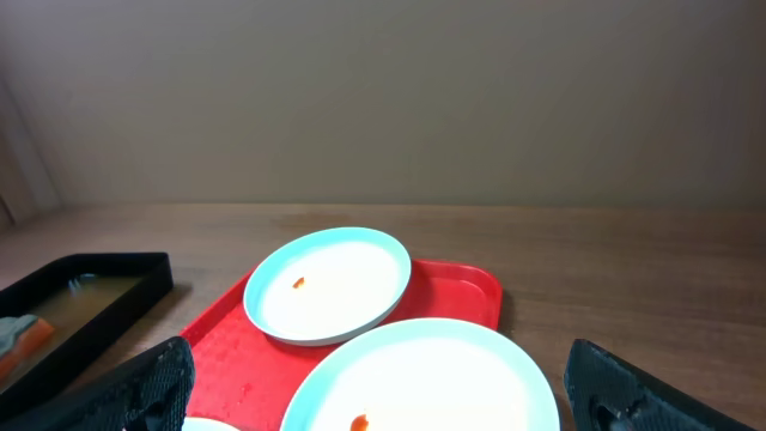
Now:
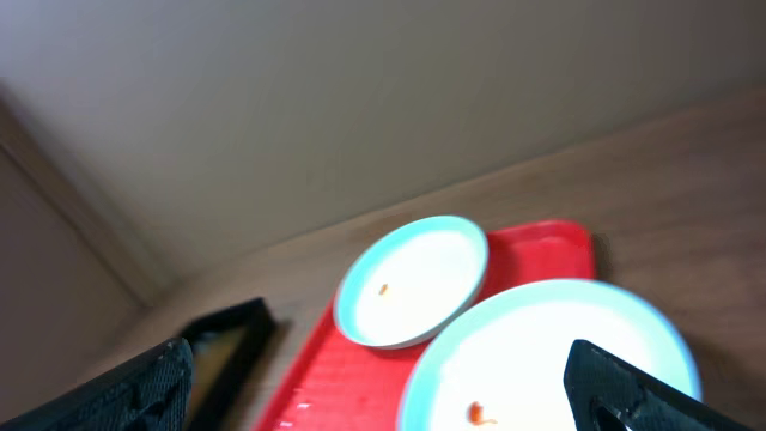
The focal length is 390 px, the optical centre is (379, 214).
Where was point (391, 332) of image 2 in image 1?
[296, 327]
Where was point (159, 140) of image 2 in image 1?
[100, 50]
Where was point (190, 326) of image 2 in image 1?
[72, 261]
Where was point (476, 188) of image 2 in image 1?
[412, 215]
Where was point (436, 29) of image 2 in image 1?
[426, 57]
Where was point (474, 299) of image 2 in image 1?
[385, 319]
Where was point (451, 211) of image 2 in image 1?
[384, 228]
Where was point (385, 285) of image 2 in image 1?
[302, 279]
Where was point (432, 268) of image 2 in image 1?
[353, 277]
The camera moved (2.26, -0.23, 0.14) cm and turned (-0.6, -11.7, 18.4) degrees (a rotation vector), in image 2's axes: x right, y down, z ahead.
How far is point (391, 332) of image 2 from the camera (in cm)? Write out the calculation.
Same point in image 1: (296, 327)
Lens distortion: small
Without the rotation = (296, 327) rotated by (0.6, 11.7, -18.4) degrees = (414, 329)
Disparity in x = 414 - 391 = 23 px
Pixels from centre = 414 - 379 = 35 px
Depth = (focal length * move right - pixels from centre * move ahead) / disparity = (390 * 2.26 - 35 * 0.14) / 23 = (881.4 - 4.9) / 23 = 876.5 / 23 = 38.1 cm
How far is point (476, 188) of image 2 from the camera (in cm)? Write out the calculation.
Same point in image 1: (412, 215)
Lens distortion: small
Without the rotation = (412, 215) rotated by (0.6, 11.7, -18.4) degrees = (491, 187)
Disparity in x = 491 - 476 = 15 px
Pixels from centre = 491 - 379 = 112 px
Depth = (focal length * move right - pixels from centre * move ahead) / disparity = (390 * 2.26 - 112 * 0.14) / 15 = (881.4 - 15.68) / 15 = 865.72 / 15 = 57.7 cm
